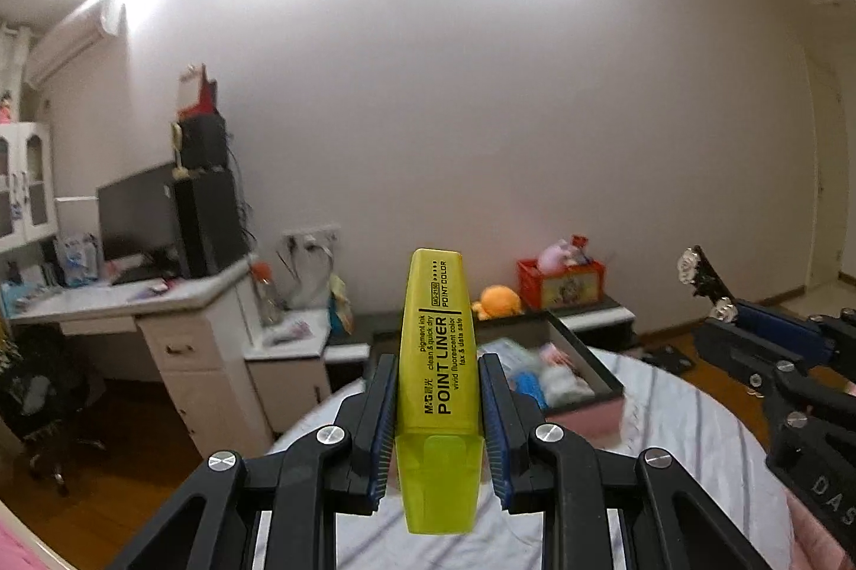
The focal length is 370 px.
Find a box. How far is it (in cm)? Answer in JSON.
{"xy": [580, 285], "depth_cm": 138.4}
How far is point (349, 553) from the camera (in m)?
0.23
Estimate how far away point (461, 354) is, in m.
0.11
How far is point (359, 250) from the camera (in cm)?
147.6
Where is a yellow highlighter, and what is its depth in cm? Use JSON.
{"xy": [438, 435], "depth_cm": 9.5}
